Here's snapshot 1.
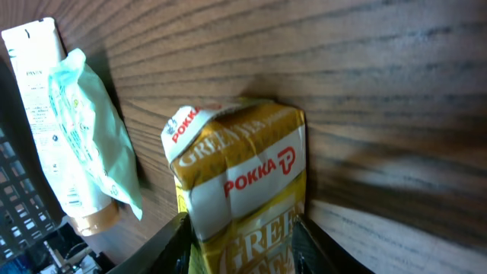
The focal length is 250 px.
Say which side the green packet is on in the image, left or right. Left.
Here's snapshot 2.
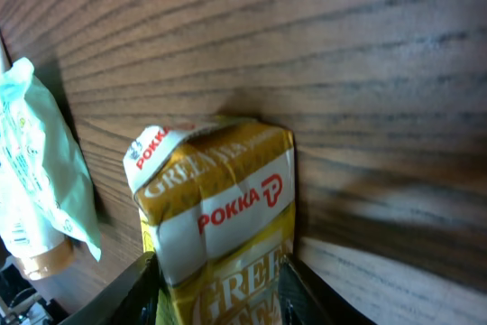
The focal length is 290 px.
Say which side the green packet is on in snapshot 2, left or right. Left.
